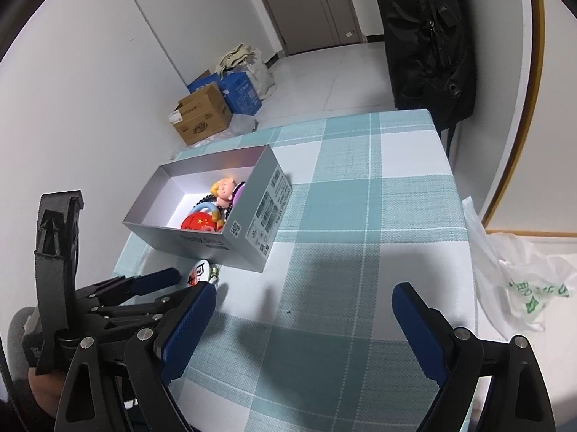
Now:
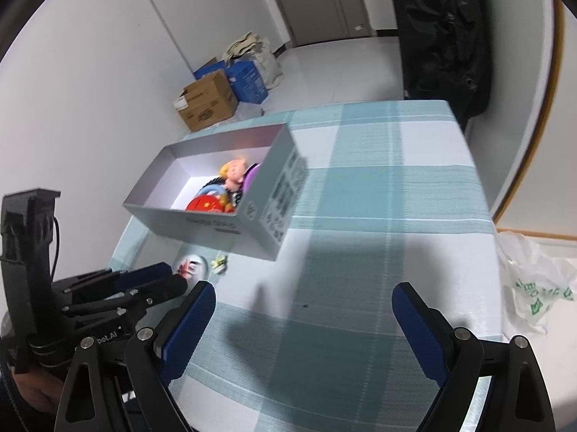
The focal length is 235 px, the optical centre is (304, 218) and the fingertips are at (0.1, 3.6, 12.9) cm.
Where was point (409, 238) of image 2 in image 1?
[384, 248]
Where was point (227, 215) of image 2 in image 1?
[215, 233]
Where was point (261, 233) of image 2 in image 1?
[246, 248]
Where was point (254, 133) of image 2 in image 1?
[240, 153]
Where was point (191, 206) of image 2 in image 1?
[186, 223]
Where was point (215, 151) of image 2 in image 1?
[206, 171]
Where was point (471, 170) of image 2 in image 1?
[448, 179]
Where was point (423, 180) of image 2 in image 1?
[400, 191]
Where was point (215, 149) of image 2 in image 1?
[206, 168]
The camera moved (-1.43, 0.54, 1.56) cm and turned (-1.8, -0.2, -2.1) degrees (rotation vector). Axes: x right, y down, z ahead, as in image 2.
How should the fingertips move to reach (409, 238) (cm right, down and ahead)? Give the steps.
Match in image 1: (384, 248)
Lens distortion: too large to triangulate
Depth ~ 15.8 cm
Right of the camera ~ 7.5 cm
Down from the camera ~ 1.4 cm
Offset = (right, down, depth) - fingertips = (7.5, 1.4, 15.8) - (0.1, 3.6, 12.9) = (7.4, -2.2, 2.9) cm
Would the fingertips close on that exact spot? no
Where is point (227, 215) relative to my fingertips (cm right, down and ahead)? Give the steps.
Match in image 1: (215, 233)
Lens distortion: too large to triangulate
Depth ~ 13.8 cm
Right of the camera ~ -4.7 cm
Down from the camera ~ -0.2 cm
Offset = (right, down, depth) - fingertips = (-4.7, -0.2, 13.8) - (0.1, 3.6, 12.9) = (-4.8, -3.8, 0.9) cm
Would the fingertips close on that exact spot? no
